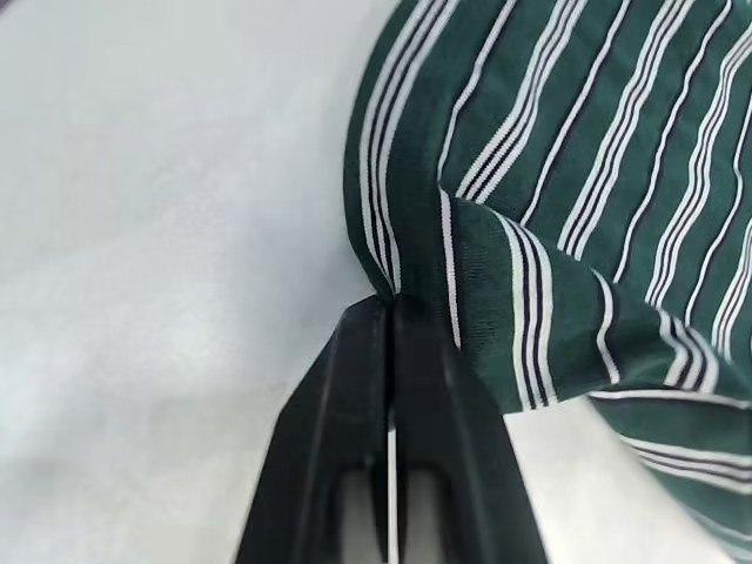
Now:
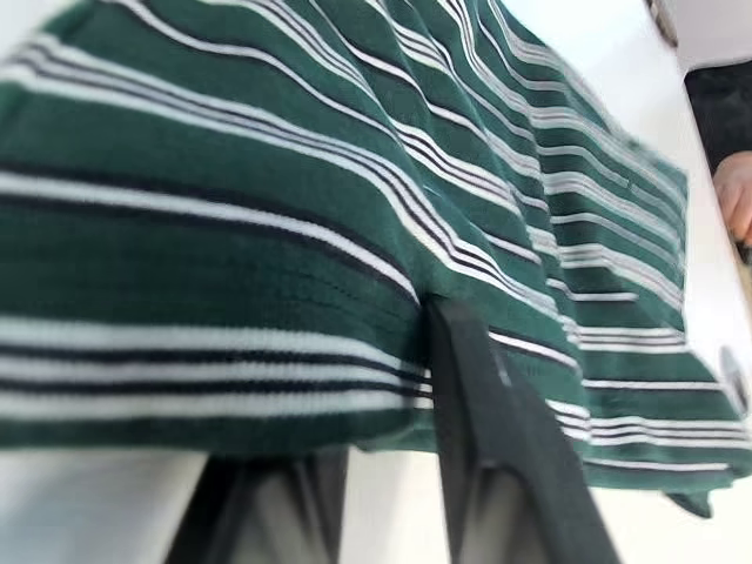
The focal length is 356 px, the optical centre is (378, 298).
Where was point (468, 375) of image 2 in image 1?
moved
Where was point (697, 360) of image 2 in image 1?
out of view
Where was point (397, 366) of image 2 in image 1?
moved
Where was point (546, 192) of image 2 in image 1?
out of view
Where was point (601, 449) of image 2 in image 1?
out of view
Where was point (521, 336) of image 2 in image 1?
out of view
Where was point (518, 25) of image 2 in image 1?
out of view
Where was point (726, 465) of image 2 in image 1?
out of view
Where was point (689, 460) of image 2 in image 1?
out of view
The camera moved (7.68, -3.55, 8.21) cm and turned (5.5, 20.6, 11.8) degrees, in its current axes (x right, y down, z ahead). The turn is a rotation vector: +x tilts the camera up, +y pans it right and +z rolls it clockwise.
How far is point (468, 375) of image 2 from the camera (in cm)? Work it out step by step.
Match in image 1: it moved, so can't triangulate
Depth by eye ≈ 6.3 cm
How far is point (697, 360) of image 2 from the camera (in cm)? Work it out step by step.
Match in image 1: out of view, so can't triangulate
Depth by eye ≈ 16.5 cm
